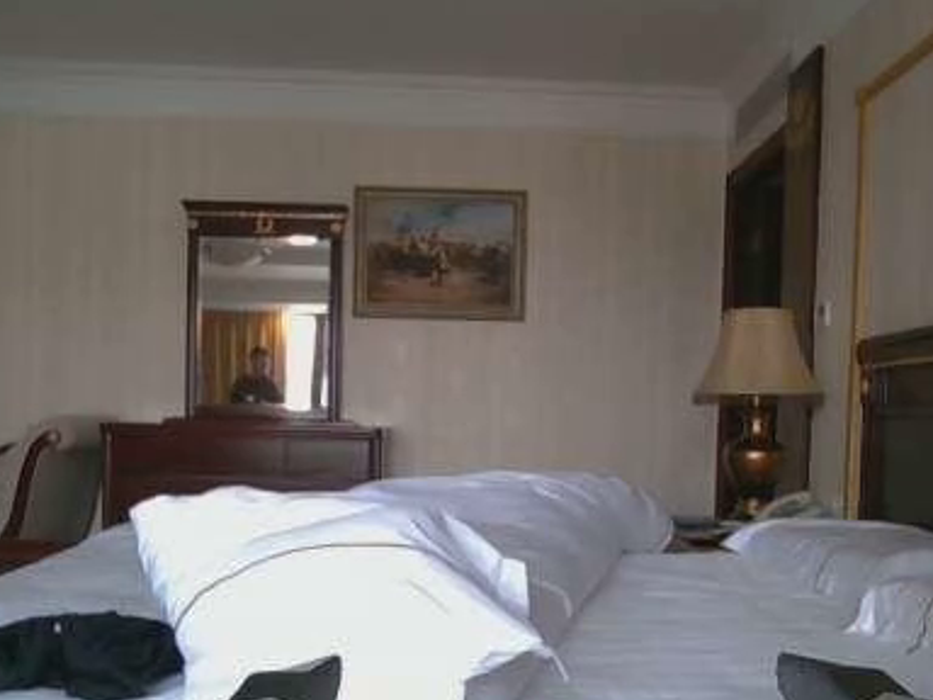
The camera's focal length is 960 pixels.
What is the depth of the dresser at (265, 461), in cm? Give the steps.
Physical span ~ 111.3 cm
Edges: (106, 475), (380, 452)
Span in pixels = sqrt((380 - 106)**2 + (475 - 452)**2) = 275 px
Distance from the camera = focal length * physical span / span in pixels = 960 * 111.3 / 275 = 388.5 cm
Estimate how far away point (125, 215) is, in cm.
430.1
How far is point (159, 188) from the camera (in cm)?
430.5
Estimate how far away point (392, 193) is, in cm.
435.1
